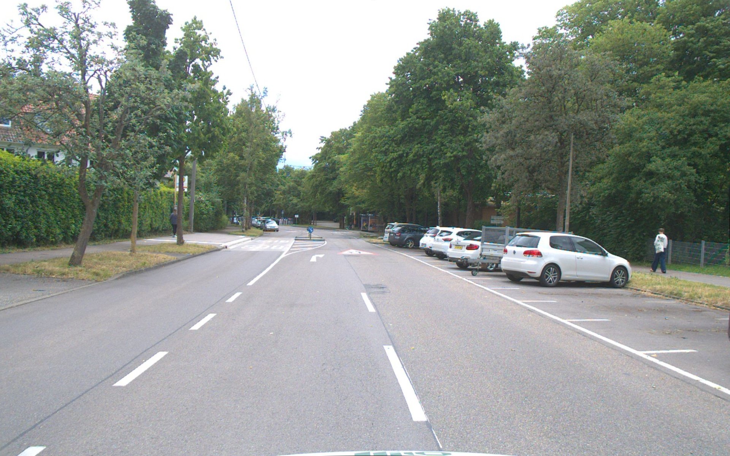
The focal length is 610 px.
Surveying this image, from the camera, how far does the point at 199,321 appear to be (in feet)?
30.8

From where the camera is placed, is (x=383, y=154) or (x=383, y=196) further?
(x=383, y=196)

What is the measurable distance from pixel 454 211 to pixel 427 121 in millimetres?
29868

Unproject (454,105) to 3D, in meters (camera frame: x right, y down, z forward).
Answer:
(4.76, -6.51, 35.09)

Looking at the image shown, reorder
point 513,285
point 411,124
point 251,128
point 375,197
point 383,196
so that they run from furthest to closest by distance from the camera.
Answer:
point 375,197 → point 383,196 → point 251,128 → point 411,124 → point 513,285

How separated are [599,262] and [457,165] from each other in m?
27.8

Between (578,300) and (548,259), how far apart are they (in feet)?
11.4

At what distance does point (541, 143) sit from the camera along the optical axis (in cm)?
2448

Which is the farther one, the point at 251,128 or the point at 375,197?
the point at 375,197

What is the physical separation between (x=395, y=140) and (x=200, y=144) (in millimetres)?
13922

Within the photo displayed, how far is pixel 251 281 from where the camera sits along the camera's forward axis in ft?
51.6

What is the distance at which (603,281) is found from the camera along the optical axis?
57.3 feet

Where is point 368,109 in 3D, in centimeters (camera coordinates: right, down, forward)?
(-22, -1151, 6429)

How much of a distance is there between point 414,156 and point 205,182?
25054 millimetres

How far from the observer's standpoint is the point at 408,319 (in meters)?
10.1

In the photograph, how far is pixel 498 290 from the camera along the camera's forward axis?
15032mm

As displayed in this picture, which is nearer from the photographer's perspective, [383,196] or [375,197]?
[383,196]

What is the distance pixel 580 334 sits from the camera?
9122 mm

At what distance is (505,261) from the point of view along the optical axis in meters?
18.1

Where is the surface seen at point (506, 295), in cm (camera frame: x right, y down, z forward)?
(311, 156, 1407)

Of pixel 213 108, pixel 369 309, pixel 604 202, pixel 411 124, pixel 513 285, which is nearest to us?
pixel 369 309

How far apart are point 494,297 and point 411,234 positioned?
88.7 ft

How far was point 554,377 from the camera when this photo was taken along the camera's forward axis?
20.8 feet
